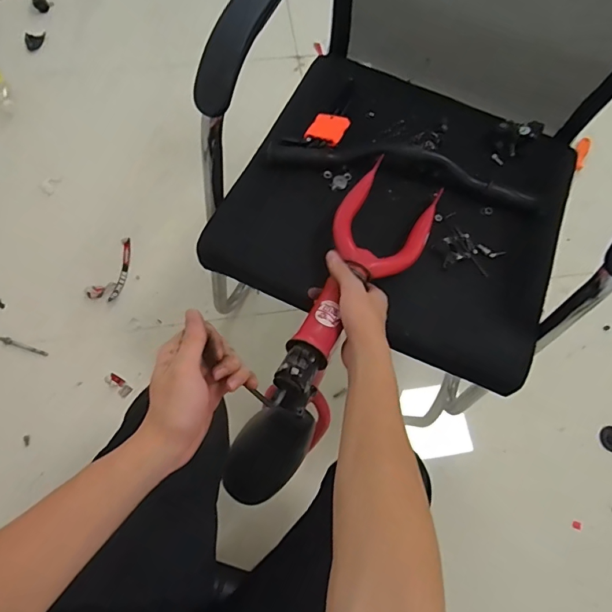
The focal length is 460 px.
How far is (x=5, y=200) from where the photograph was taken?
114.6cm

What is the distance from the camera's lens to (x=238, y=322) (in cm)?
110.6

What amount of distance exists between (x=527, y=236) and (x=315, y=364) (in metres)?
0.384

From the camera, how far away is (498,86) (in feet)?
4.499

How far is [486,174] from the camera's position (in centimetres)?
67.9

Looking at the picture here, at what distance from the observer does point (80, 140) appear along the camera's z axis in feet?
3.999

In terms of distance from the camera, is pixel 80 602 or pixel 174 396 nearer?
pixel 174 396

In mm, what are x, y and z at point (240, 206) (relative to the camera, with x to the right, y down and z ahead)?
(-94, -144, 668)

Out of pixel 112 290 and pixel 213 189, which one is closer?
pixel 213 189

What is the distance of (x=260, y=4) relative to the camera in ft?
1.736

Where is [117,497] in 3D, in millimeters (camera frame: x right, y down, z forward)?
(-139, 141, 342)

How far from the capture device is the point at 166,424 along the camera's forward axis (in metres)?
0.361

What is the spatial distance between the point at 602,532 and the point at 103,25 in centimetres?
188.6

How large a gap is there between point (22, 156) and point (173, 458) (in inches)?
44.74

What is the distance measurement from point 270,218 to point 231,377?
12.61 inches

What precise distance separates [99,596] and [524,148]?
801 millimetres

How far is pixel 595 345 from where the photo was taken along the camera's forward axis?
1.102 meters

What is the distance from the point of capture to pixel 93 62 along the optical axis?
138.6 cm

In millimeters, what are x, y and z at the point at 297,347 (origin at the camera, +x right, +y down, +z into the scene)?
(-9, 43, 475)

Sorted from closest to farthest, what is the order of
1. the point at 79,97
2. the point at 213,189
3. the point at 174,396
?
the point at 174,396 < the point at 213,189 < the point at 79,97

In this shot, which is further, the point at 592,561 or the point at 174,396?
the point at 592,561

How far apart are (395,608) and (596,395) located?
3.186 ft

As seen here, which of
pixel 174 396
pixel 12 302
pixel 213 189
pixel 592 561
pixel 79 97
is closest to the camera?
pixel 174 396
